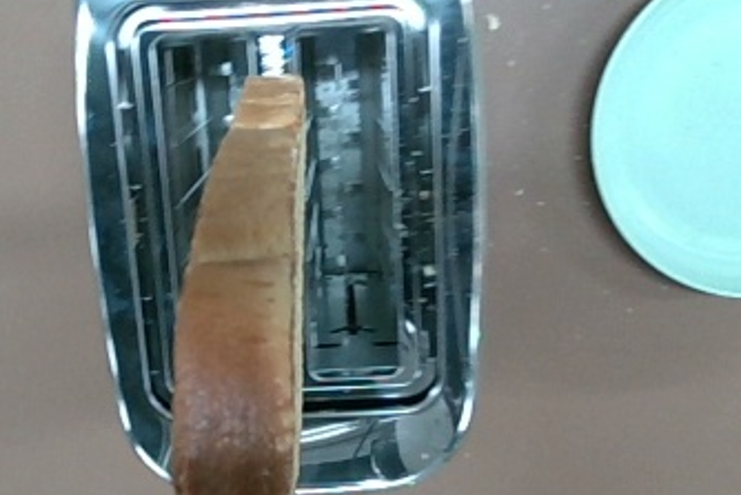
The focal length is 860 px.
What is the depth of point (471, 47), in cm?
31.9
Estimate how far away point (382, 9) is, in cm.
31.4
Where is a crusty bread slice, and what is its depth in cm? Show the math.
Location: (251, 329)
Opposite edges: (171, 402), (300, 406)
Span in the image = sqrt((300 - 171)^2 + (406 - 402)^2) = 129 px
Real span: about 2.0 cm
Depth = focal length * real span / span in the image = 860 * 2.0 / 129 = 13.3 cm
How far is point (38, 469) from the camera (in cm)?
56.2
